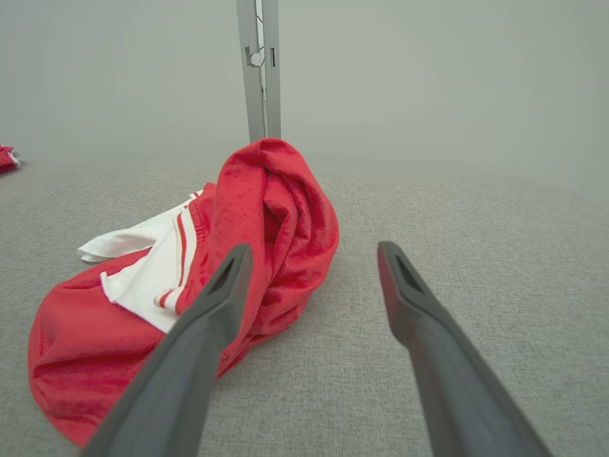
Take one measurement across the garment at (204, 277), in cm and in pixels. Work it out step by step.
Physical span ~ 20.5 cm
Opposite edges: (30, 384), (329, 202)
Span in the image = sqrt((329 - 30)**2 + (384 - 202)**2) = 350 px
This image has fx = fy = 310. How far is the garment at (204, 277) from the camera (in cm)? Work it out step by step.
Depth = focal length * physical span / span in the image = 310 * 20.5 / 350 = 18.2 cm
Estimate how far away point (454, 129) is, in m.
0.697
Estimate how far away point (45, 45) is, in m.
0.675
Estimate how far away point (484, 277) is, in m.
0.264
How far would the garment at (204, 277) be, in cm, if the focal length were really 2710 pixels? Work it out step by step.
Depth = focal length * physical span / span in the image = 2710 * 20.5 / 350 = 158.7 cm
